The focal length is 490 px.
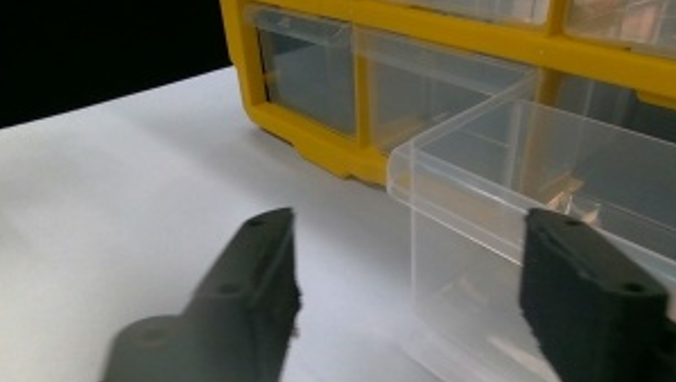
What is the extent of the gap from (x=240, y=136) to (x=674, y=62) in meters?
0.317

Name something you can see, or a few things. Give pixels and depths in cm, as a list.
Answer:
- drawer [670, 209]: 19.6 cm

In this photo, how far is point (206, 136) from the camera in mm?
422

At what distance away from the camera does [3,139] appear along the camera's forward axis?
439 mm

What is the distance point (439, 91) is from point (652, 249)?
0.132 meters

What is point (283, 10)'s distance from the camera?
1.098 feet

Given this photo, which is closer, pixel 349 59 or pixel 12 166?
pixel 349 59

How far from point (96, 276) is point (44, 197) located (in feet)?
0.363

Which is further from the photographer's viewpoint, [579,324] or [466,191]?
[466,191]

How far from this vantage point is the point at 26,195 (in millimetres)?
353

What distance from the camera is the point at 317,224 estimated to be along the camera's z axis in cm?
30.4

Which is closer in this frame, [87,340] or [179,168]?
[87,340]

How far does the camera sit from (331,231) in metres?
0.297

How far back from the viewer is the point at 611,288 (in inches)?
2.75

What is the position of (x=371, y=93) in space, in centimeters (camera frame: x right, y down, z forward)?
(2.2, -6.1, 31.2)

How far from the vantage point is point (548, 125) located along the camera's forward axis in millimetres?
214

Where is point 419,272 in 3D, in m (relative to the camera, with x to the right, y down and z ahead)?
(0.032, 0.032, 0.188)

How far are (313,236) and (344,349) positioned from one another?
0.291 feet
